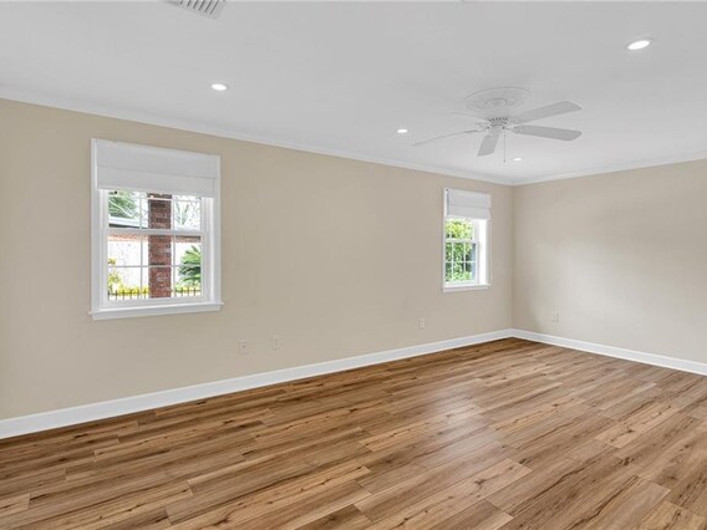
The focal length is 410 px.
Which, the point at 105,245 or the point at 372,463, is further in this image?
the point at 105,245

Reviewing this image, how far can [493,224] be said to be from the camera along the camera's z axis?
6.28 m

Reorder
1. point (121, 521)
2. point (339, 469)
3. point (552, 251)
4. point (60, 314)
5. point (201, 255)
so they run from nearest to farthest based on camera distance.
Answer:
point (121, 521) → point (339, 469) → point (60, 314) → point (201, 255) → point (552, 251)

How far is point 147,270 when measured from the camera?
3661 mm

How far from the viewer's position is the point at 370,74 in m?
2.63

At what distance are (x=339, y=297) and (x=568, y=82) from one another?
2996 millimetres

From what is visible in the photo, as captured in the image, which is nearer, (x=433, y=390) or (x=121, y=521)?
(x=121, y=521)

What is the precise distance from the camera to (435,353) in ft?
17.8

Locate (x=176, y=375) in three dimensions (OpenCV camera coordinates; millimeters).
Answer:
(-1601, 994, 3670)

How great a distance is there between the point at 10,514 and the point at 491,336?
568 cm

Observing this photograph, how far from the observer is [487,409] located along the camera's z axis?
3508 mm

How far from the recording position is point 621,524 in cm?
203

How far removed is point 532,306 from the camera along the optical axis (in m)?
6.28

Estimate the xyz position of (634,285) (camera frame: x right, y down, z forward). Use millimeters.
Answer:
(3555, 259, 5125)

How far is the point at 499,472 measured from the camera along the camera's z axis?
2507 millimetres

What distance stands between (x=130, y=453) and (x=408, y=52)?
3.13 m

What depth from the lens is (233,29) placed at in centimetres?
214

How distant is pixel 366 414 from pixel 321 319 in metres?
1.41

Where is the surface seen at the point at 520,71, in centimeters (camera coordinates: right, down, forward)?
(107, -123, 258)

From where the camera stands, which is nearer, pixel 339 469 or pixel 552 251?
pixel 339 469

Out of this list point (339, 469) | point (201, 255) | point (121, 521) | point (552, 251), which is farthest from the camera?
point (552, 251)

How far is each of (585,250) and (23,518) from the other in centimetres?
623

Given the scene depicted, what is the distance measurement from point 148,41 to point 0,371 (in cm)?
258
